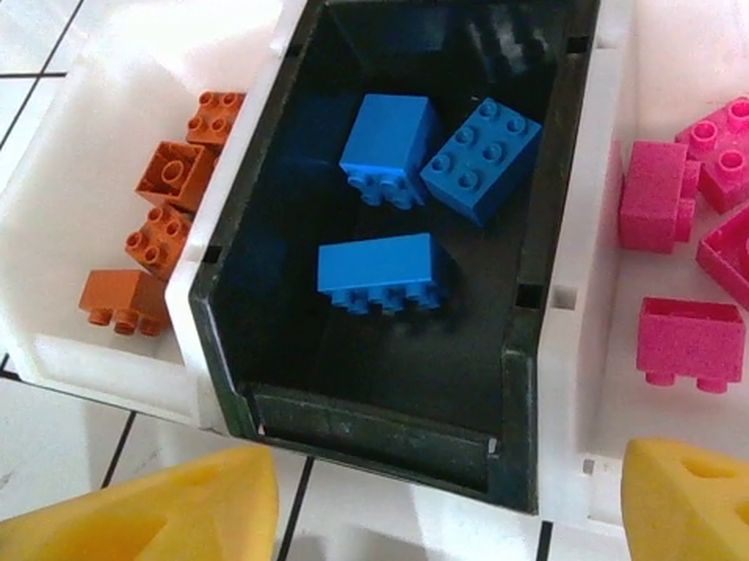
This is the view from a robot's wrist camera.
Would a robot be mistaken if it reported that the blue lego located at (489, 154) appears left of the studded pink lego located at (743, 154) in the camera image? No.
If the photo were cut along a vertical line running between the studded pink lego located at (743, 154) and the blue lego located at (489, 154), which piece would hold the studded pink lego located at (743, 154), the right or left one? Right.
